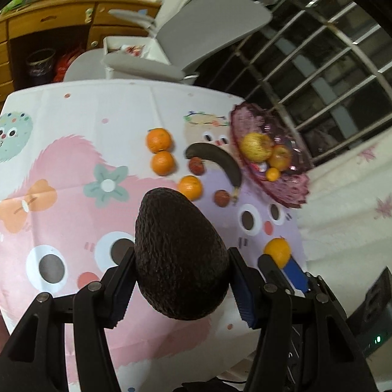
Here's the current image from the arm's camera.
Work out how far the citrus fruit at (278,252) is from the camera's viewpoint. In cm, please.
17.2
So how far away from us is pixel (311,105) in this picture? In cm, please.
46.9
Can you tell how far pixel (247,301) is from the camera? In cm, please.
7.1
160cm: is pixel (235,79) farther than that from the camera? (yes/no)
no
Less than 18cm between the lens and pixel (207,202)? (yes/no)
no
